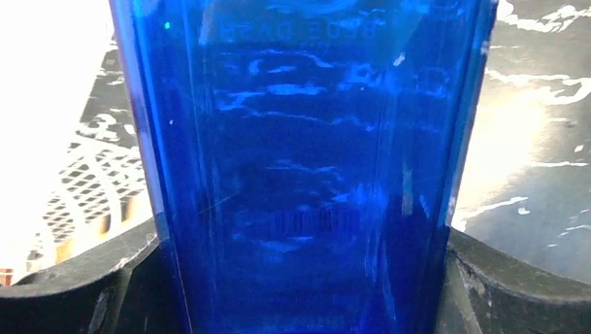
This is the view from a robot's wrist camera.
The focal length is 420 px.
What's the range from the camera to the point at (327, 235), in inches? 3.6
For this image, is the point at (107, 115) less than 38 inches away from the camera? Yes.
Tell me the distance between the camera and the point at (226, 205). I need it in inches. 3.4
Depth estimate for the point at (533, 138), please. I need it in inches. 10.2
Measure the straight-line distance from the point at (362, 202) to the point at (13, 189). I need it in inches. 23.7
